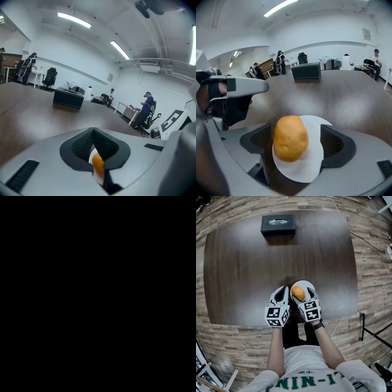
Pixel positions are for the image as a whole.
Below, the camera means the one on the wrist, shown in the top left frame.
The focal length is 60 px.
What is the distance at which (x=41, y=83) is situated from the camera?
237.1 cm

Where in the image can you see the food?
(98, 164)

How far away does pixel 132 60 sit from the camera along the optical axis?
3.039m

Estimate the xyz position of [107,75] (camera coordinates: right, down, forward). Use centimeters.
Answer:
(72.2, -166.0, 422.9)

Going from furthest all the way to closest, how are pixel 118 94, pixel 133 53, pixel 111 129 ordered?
1. pixel 118 94
2. pixel 133 53
3. pixel 111 129

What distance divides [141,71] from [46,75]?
18.543 ft

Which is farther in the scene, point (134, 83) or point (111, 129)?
point (134, 83)

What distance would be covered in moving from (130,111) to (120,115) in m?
0.671

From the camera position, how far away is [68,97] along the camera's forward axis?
0.394 metres

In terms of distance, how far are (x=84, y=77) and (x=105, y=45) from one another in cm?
236.3

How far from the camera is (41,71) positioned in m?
2.180

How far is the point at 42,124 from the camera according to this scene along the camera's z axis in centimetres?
17.3

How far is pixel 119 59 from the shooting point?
3627 mm

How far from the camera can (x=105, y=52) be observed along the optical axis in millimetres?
3315

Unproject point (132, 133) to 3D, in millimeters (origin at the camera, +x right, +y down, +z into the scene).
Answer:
(284, 283, 394)

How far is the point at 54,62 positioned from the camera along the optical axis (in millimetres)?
2393

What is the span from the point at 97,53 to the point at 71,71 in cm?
208.8

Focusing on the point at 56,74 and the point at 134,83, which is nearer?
the point at 56,74
